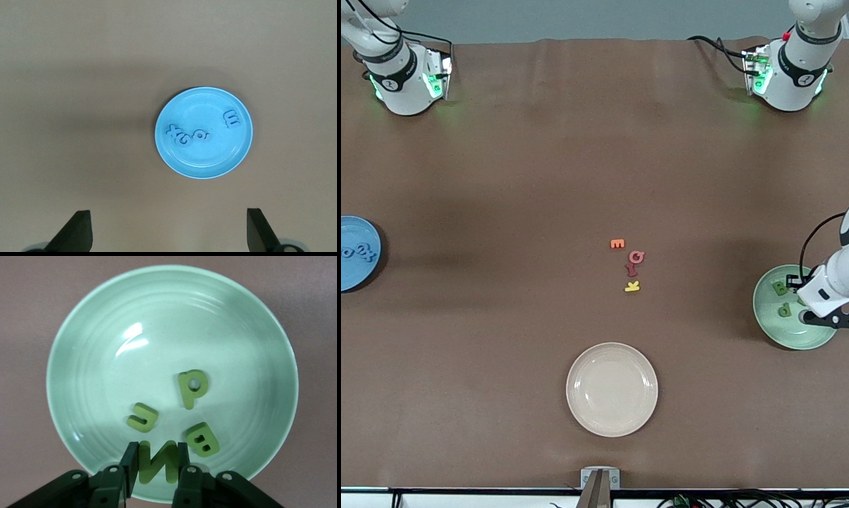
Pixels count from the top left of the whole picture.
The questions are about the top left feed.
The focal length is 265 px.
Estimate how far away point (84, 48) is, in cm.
49.9
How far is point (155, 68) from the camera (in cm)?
51.5
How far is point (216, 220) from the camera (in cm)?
61.9
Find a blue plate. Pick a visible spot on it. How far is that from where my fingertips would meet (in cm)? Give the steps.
Where the fingertips would meet: at (169, 213), depth ≈ 16.4 cm
Blue plate: at (195, 161), depth ≈ 56.4 cm
Ahead = object depth - fingertip depth = 56.4 - 16.4 = 40.0 cm
Right of the fingertips ≈ 3.0 cm
Down from the fingertips ≈ 3.3 cm
Straight-line distance = √(ahead² + right² + down²) = √(40.0² + 3.0² + 3.3²) = 40.2 cm
